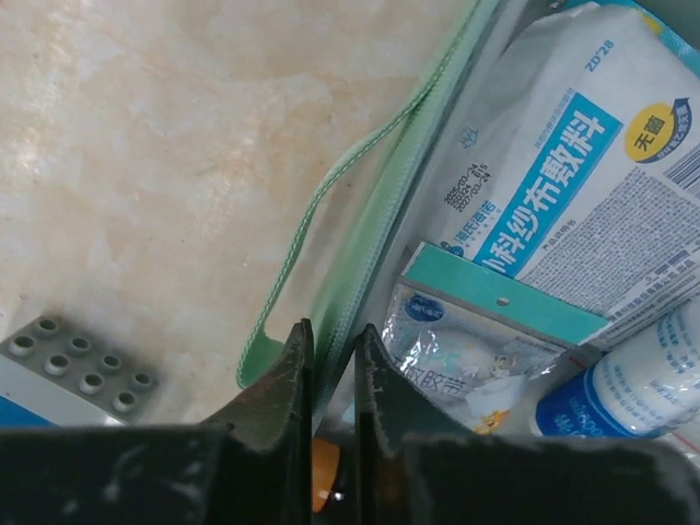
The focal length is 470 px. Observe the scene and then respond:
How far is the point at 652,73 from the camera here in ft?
0.462

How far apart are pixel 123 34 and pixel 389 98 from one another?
0.345ft

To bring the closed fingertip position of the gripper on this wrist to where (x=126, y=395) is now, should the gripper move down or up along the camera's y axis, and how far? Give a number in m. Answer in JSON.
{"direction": "down", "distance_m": 0.038}

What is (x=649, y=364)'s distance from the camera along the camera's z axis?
17.3cm

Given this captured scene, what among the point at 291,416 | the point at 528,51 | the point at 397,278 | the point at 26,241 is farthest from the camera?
the point at 26,241

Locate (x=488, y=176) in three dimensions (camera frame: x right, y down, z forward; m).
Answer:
(0.045, -0.028, 0.155)

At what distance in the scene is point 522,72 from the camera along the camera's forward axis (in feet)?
0.480

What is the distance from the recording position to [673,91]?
5.60 inches

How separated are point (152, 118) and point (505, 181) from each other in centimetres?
13.9

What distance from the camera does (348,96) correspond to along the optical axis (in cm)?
18.6

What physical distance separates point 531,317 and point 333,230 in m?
0.087

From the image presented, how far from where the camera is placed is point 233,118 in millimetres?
189

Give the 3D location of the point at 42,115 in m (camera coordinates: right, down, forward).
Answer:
(-0.125, -0.060, 0.190)

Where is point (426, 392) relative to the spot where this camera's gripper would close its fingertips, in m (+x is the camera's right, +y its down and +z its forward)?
(0.035, 0.032, 0.046)

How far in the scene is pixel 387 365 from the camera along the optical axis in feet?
0.343

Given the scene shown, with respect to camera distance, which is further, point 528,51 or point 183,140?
point 183,140

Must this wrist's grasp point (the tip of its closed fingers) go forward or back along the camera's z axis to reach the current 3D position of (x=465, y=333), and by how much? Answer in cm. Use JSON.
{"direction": "forward", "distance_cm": 3.8}

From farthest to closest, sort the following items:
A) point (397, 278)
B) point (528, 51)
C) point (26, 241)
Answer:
1. point (26, 241)
2. point (397, 278)
3. point (528, 51)

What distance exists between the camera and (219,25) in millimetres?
178

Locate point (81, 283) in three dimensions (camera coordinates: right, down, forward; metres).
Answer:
(-0.122, 0.010, 0.214)

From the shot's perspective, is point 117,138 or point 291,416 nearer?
point 291,416

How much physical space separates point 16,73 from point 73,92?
2.3cm

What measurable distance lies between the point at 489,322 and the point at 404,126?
8.3 cm

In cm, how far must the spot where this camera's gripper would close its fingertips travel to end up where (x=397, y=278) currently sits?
3.8

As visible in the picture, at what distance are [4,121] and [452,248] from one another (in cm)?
18.6

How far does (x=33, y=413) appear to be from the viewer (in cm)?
19.9

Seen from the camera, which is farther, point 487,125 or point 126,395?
point 126,395
